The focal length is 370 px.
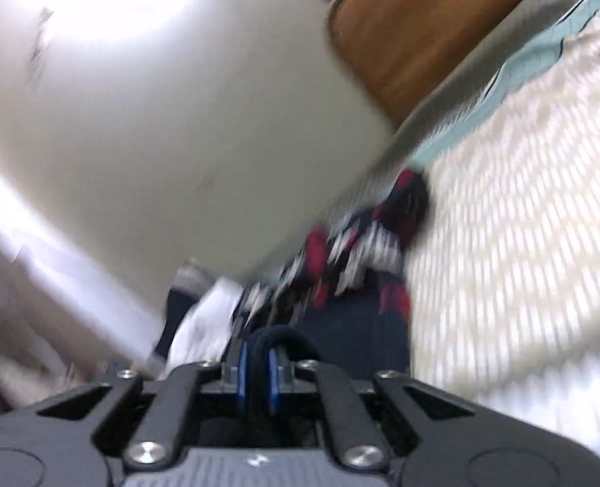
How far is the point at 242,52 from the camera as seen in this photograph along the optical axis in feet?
1.549

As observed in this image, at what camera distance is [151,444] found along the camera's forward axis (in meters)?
0.058

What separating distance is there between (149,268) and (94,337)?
28.9 cm

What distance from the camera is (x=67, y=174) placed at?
26.53 inches

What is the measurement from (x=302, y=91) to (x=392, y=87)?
127 mm

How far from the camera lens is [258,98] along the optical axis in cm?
51.0

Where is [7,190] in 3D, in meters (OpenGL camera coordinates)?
(-0.766, 0.164, -0.730)

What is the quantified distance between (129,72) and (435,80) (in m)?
0.477

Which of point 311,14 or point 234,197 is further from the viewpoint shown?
point 234,197

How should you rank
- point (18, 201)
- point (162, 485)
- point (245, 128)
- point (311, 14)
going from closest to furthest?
point (162, 485), point (311, 14), point (245, 128), point (18, 201)

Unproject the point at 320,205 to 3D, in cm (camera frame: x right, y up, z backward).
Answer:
(3.4, 6.2, -58.7)

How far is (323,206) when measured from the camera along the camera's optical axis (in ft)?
1.927

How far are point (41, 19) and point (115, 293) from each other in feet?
2.344

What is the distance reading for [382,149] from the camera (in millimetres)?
501

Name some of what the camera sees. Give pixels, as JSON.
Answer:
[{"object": "sweater", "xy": [362, 324]}]

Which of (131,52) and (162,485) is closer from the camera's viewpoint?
(162,485)

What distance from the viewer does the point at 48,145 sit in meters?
0.635

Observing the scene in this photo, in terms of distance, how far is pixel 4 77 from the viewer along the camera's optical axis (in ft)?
1.750
